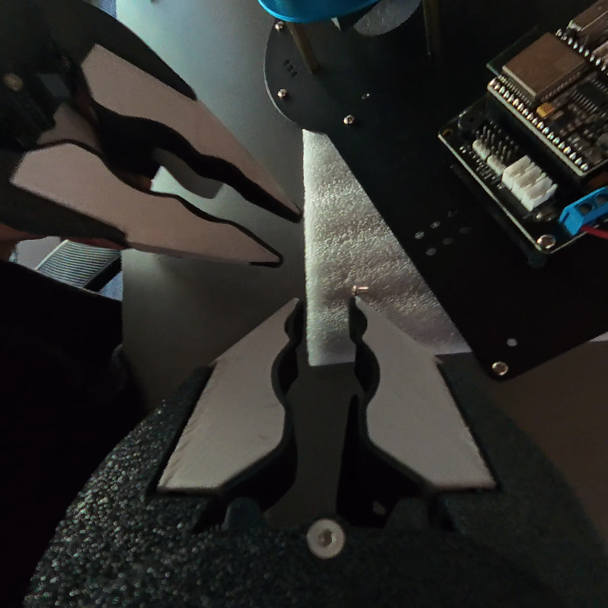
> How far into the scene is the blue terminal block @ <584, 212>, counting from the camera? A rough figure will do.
94mm
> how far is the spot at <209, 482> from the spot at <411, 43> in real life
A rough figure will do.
219mm
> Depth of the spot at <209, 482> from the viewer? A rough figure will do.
62mm
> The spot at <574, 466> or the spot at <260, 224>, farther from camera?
the spot at <260, 224>
